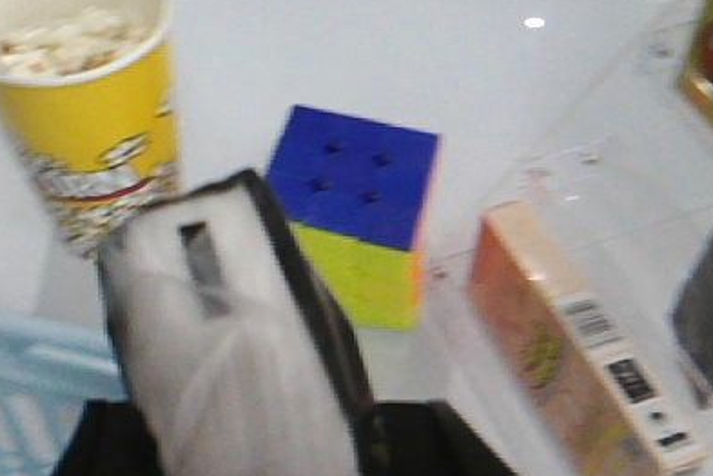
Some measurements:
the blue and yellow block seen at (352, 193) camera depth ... 47.4 centimeters.
